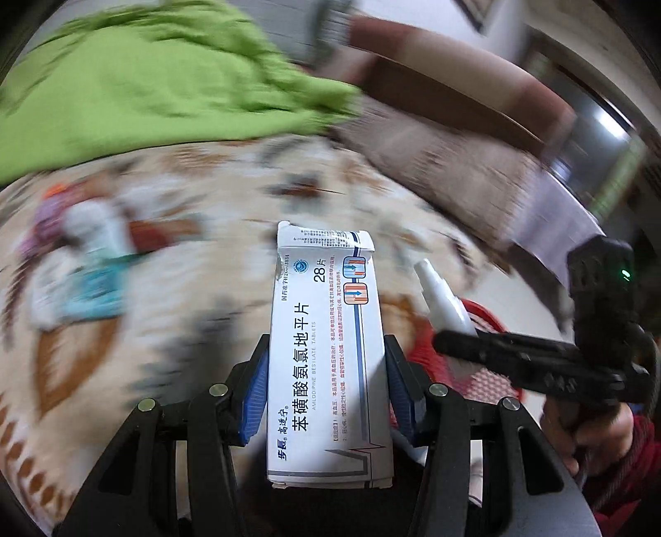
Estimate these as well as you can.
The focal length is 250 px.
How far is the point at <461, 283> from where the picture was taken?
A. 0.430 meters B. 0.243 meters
A
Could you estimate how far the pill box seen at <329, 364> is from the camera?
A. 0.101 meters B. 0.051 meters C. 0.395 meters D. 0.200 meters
A
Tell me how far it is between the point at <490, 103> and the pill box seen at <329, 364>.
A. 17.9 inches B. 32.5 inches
B
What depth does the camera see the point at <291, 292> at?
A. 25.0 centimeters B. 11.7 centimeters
B
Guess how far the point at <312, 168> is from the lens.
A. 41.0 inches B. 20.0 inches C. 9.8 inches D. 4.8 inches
B
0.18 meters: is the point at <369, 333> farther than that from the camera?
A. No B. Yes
A
